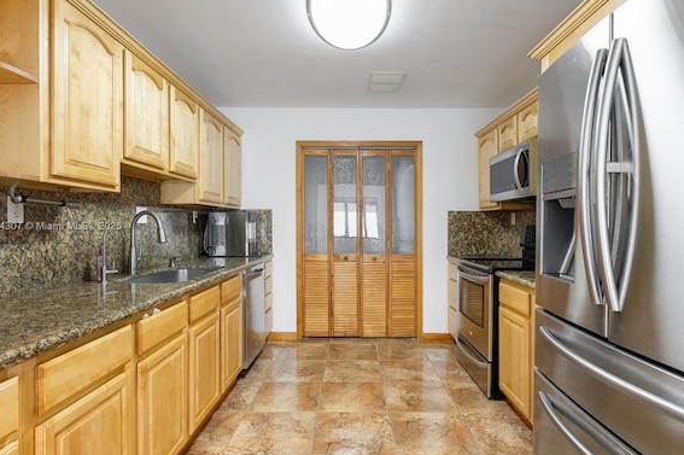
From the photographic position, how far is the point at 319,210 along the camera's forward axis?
4.08 meters

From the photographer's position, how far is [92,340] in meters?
1.25

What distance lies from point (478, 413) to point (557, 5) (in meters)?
2.49

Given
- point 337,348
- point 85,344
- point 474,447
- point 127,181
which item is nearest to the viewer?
point 85,344

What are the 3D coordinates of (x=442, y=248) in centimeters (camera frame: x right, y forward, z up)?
(108, 396, -22)

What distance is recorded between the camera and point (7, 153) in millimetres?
1455

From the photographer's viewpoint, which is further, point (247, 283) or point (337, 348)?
point (337, 348)

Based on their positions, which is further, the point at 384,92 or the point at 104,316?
the point at 384,92

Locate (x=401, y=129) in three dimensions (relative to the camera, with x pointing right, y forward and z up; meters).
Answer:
(0.64, 3.98, 1.05)

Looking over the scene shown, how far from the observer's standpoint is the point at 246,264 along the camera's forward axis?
119 inches

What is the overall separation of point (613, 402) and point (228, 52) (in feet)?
9.46

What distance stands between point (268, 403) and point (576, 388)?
2001 mm

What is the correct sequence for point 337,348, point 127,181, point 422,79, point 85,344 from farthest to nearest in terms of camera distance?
point 337,348
point 422,79
point 127,181
point 85,344

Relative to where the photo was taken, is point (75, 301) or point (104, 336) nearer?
point (104, 336)

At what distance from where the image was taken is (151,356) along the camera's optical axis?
1.59m

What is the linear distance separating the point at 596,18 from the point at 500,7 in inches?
37.5

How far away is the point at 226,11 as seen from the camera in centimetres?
217

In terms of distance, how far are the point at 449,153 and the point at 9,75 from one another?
138 inches

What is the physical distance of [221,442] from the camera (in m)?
2.12

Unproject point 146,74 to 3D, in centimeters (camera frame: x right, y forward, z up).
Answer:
(-112, 218, 88)

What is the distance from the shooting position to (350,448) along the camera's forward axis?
2040 mm

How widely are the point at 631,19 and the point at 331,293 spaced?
137 inches

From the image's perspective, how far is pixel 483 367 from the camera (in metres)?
2.70
